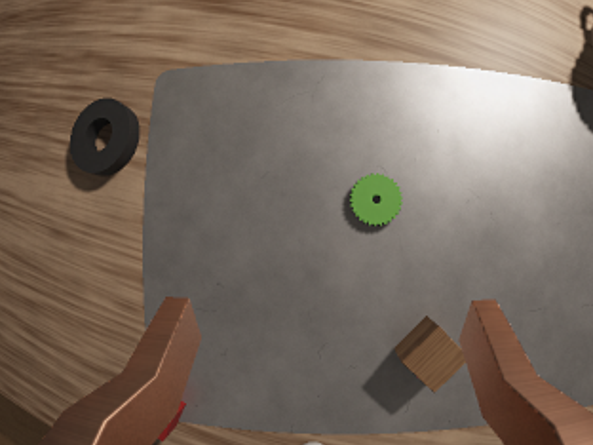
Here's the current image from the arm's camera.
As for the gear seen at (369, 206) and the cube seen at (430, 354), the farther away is the gear.
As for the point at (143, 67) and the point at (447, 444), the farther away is the point at (143, 67).
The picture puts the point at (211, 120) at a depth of 12.0 in.
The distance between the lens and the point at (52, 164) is 12.7 in.
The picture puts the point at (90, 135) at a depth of 12.1 in.
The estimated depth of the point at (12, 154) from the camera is 13.0 in.
